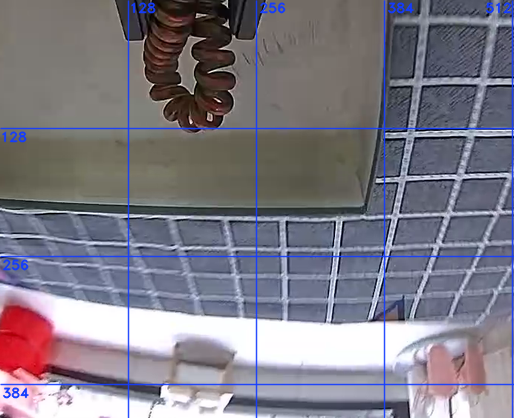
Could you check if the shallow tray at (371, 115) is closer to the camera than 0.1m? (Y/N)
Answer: N
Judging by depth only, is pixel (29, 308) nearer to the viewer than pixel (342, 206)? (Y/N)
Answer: N
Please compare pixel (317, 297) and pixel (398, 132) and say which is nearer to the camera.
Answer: pixel (398, 132)
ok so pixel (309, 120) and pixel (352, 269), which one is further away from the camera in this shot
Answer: pixel (352, 269)
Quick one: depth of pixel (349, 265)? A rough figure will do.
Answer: 0.38m
